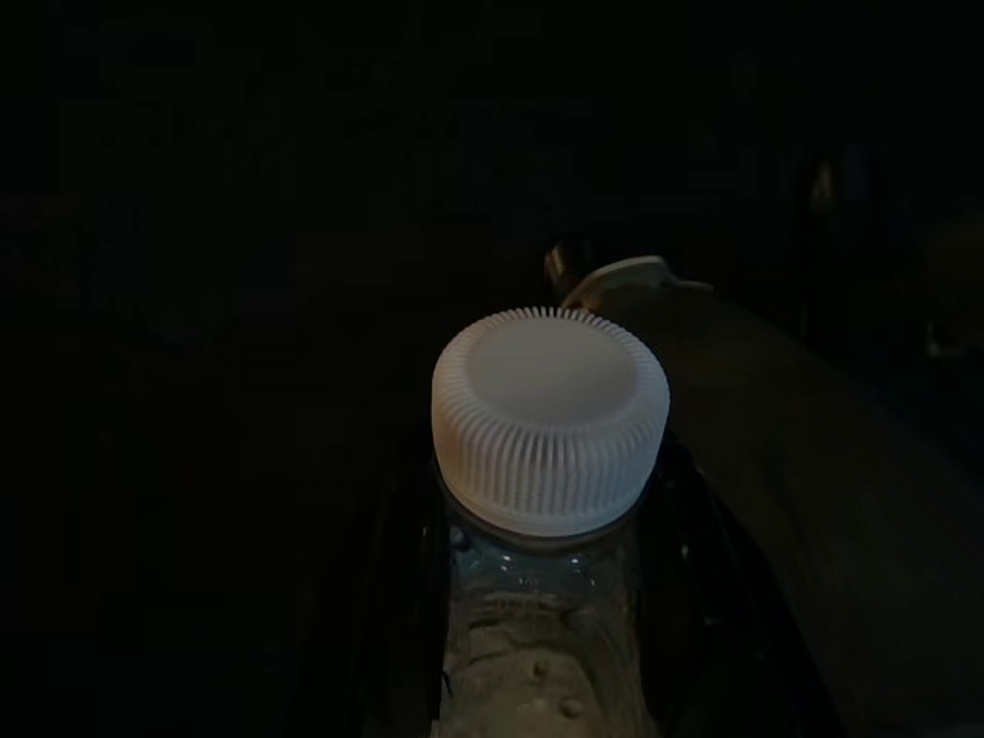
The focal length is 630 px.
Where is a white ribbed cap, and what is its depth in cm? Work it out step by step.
Position in the image: (551, 398)
Edges: (432, 422), (664, 422)
Apparent span = 664 − 432 = 232 px
Physical span ≈ 2.8 cm
Distance = focal length × physical span / apparent span = 630 × 2.8 / 232 = 7.6 cm
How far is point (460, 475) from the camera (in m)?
0.073
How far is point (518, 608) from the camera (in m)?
0.079
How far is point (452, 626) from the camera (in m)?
0.080
